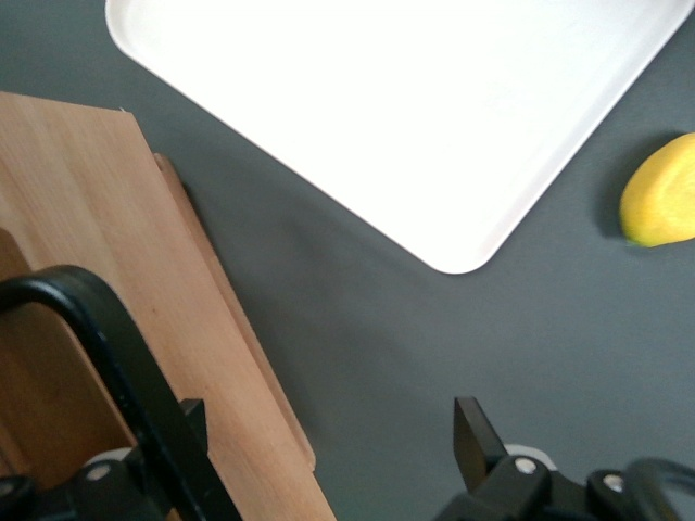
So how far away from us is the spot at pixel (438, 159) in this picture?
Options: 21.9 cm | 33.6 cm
33.6 cm
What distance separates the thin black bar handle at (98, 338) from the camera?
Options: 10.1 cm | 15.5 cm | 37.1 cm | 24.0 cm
10.1 cm
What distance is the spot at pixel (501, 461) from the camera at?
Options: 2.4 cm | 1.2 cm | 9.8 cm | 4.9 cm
9.8 cm
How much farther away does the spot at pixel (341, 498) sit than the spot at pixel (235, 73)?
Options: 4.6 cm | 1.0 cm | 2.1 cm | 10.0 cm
10.0 cm
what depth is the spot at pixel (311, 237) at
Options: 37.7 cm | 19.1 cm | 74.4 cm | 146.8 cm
37.7 cm
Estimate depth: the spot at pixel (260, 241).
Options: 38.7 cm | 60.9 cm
38.7 cm
